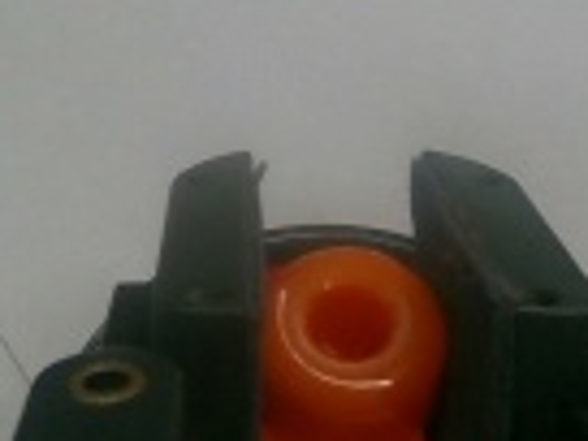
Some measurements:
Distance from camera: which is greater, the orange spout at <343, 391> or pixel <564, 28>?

pixel <564, 28>

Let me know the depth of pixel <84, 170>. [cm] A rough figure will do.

16

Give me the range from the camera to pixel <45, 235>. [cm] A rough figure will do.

15

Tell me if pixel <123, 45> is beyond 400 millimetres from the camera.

no

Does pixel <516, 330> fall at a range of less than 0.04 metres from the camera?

no

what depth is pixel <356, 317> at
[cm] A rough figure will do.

9

